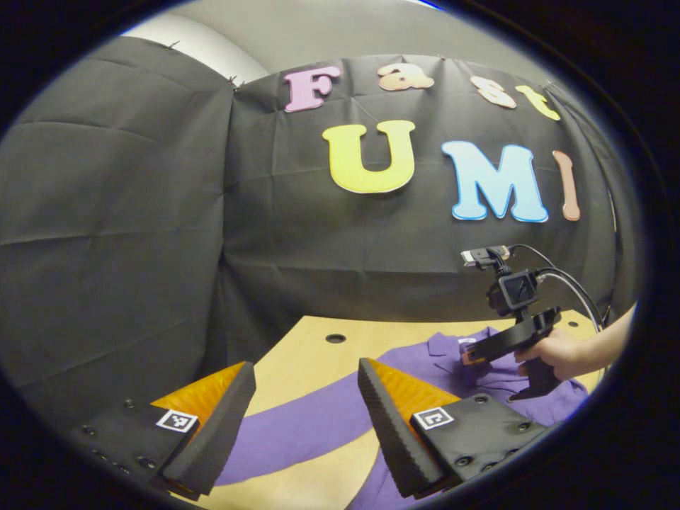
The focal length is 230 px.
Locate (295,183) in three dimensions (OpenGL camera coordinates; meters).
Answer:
(-0.176, 0.343, -0.889)

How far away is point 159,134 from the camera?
1.930ft

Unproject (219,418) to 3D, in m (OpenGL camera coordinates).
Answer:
(-0.048, -0.082, -0.064)

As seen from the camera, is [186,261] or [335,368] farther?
[186,261]

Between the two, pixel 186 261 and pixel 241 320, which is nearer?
pixel 186 261

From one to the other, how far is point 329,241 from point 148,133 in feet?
3.058

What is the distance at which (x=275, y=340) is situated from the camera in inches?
38.73

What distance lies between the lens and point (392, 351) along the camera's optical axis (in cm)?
50.8

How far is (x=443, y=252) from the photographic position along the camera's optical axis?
72.8 centimetres

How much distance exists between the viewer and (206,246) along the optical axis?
0.918m

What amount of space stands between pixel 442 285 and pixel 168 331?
1056 millimetres

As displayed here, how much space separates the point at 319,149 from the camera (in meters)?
0.858

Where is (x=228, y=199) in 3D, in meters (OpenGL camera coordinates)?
(-0.547, 0.322, -1.000)

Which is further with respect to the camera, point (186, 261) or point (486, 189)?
point (186, 261)

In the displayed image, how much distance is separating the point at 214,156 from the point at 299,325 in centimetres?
101.5

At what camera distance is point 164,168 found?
65.9 cm

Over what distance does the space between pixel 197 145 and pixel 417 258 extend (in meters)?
1.123

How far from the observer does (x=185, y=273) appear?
0.788 m

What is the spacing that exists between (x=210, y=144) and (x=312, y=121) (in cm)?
54.0

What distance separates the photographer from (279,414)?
288 mm

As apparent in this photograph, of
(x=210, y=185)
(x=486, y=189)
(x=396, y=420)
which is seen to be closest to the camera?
(x=396, y=420)

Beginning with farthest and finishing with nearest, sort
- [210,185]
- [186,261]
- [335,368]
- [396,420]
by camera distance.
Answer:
[210,185], [186,261], [335,368], [396,420]

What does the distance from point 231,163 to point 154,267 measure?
0.711m
